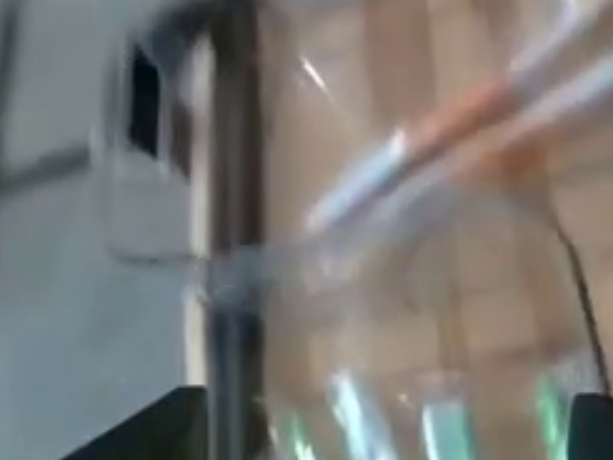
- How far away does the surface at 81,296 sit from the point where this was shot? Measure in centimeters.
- Approximately 178.2 cm.
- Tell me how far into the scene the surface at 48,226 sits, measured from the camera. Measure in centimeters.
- Approximately 192.7 cm.
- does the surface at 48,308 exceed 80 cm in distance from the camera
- Yes.
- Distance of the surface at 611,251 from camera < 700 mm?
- Yes.
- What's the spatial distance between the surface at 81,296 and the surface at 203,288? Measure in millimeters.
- Approximately 1480 mm.
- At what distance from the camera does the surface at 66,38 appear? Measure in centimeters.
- Approximately 218.4 cm.
